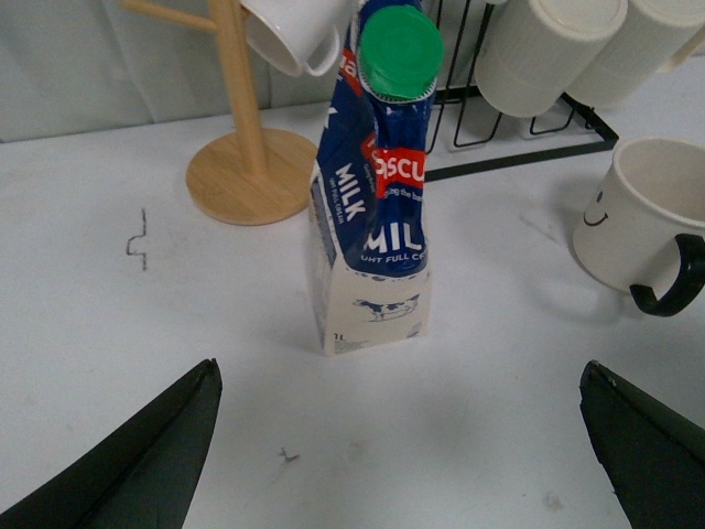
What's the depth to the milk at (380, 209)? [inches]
7.4

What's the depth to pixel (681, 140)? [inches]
12.6

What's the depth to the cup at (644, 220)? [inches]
11.2

